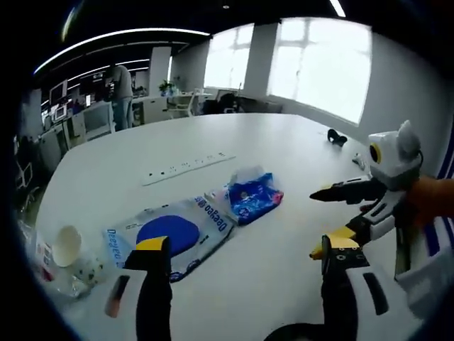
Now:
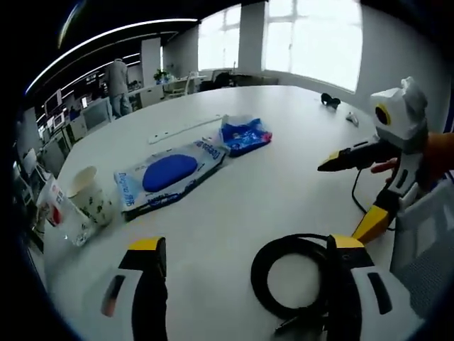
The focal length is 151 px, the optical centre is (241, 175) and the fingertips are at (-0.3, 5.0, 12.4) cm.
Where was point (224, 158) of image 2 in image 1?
[231, 230]
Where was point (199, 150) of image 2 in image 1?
[201, 214]
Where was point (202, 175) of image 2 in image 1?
[206, 252]
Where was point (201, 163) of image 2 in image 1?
[203, 234]
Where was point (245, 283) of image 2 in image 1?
out of view
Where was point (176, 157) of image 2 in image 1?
[173, 219]
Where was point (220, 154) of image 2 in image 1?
[227, 226]
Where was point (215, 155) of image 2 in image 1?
[221, 225]
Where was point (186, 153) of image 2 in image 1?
[185, 216]
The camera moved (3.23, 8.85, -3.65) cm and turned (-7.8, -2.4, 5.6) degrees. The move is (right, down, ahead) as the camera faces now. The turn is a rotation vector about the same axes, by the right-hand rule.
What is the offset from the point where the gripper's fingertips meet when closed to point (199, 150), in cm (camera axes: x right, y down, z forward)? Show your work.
Same point in image 1: (201, 214)
Lens distortion: small
With the camera's turn undone = (201, 214) rotated by (7.8, 2.4, -5.6) degrees = (212, 196)
Shift in y = 196 - 150 = 46 px
Pixels from centre = 196 - 175 = 21 px
Depth = (focal length * move down - pixels from centre * move ahead) / shift = (151 * 8.85 - 21 * (-3.65)) / 46 = (1336.35 - (-76.65)) / 46 = 1413 / 46 = 30.7 cm
Right of the camera ≈ -8.9 cm
Down from the camera ≈ -5.2 cm
From the fingertips = (right, down, depth) - fingertips = (-8.9, -5.2, 30.7) - (-0.3, 5.0, 12.4) = (-8.6, -10.2, 18.3) cm
Would the fingertips close on that exact spot? no
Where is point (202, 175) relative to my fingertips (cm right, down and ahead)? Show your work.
Same point in image 1: (206, 252)
Lens distortion: too large to triangulate
Depth ≈ 24.6 cm
Right of the camera ≈ -6.6 cm
Down from the camera ≈ 0.0 cm
From the fingertips = (right, down, depth) - fingertips = (-6.6, 0.0, 24.6) - (-0.3, 5.0, 12.4) = (-6.3, -5.0, 12.2) cm
Would the fingertips close on that exact spot? no
